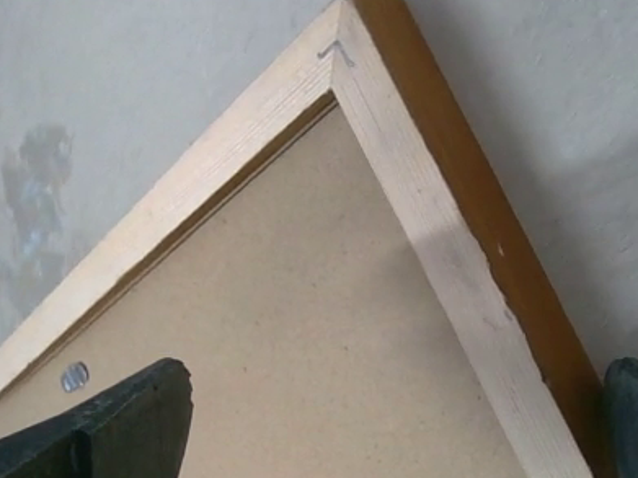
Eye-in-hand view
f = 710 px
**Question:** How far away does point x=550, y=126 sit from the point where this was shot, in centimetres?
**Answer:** approximately 14.7 cm

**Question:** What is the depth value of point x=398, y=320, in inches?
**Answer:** approximately 7.2 in

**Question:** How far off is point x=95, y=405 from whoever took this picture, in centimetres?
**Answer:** approximately 11.8 cm

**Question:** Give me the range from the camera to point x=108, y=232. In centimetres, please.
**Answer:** approximately 26.6 cm

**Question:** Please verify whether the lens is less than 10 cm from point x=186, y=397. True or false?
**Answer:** false

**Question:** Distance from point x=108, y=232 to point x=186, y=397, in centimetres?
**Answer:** approximately 12.9 cm

